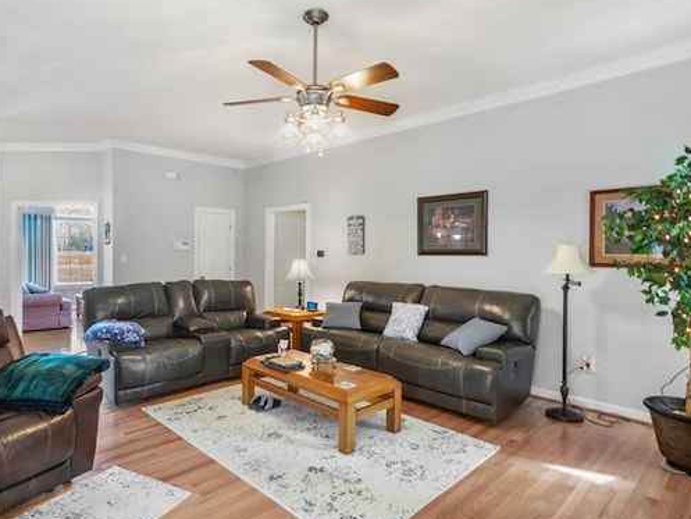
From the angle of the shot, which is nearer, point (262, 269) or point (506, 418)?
point (506, 418)

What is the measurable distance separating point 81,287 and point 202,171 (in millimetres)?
5261

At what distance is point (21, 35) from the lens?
291 cm

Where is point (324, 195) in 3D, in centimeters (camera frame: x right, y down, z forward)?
(-31, -89, 619)

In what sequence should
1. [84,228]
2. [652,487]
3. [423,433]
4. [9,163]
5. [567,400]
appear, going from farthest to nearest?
[84,228]
[9,163]
[567,400]
[423,433]
[652,487]

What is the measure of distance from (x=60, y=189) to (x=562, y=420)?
659 centimetres

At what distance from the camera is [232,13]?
272cm

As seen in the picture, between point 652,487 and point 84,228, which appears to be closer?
point 652,487

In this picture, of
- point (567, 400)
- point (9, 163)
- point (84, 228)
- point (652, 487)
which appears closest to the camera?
point (652, 487)

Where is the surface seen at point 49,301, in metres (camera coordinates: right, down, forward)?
(-5.01, 0.71, 7.10)

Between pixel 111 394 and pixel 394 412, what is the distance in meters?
2.39

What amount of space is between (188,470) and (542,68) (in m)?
4.04

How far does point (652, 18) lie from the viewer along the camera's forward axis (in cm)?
307

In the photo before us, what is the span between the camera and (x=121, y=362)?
12.0ft

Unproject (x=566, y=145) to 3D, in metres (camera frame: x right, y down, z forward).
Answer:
(1.93, -1.01, 4.10)

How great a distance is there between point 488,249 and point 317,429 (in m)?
2.47

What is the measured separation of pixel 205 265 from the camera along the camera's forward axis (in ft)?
22.7

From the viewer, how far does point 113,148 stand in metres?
5.78

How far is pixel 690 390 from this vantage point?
3.00m

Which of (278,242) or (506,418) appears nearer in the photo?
(506,418)

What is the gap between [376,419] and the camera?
11.8 feet

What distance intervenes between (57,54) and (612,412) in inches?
208

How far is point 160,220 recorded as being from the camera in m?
6.31
